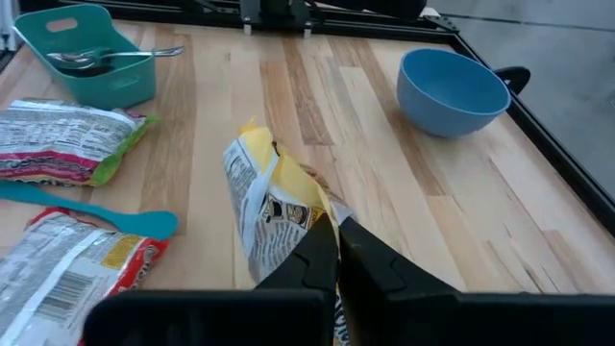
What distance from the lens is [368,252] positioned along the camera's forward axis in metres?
0.07

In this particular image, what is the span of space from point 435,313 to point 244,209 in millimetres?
99

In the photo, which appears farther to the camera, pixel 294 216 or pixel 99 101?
pixel 99 101

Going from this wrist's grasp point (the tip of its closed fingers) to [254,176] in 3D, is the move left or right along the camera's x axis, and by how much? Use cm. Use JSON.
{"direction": "left", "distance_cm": 3.2}

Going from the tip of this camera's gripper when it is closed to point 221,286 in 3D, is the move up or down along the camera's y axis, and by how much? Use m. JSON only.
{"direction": "down", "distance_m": 0.078}

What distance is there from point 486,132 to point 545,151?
85mm

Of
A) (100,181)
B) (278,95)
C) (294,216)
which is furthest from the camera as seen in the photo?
(278,95)

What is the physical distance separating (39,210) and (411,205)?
0.37 meters

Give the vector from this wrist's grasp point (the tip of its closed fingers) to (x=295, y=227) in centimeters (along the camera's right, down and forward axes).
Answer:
(-1.5, 0.1, 0.6)

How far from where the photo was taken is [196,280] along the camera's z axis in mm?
269

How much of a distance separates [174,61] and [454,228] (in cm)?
44.2

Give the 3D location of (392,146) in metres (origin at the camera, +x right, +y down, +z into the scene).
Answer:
(0.114, -0.038, 0.418)

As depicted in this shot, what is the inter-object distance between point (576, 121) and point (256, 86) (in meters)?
2.75

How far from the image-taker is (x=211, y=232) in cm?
29.9

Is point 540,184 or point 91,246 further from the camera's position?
point 540,184

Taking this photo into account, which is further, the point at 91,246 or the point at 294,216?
the point at 91,246

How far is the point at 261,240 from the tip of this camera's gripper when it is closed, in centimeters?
3.3

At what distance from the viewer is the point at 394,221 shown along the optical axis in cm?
34.2

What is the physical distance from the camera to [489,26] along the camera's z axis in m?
3.18

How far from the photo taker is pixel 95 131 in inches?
11.64

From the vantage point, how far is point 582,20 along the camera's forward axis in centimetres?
332.3

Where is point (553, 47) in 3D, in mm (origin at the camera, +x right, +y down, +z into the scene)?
(2434, -1261, 3066)

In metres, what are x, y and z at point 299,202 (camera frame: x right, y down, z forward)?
(-0.003, 0.010, 0.116)

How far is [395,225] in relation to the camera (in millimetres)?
338

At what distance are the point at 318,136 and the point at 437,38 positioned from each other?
1.355ft

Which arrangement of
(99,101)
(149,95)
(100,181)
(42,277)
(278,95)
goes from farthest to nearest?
(278,95), (149,95), (99,101), (100,181), (42,277)

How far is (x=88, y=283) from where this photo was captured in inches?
8.52
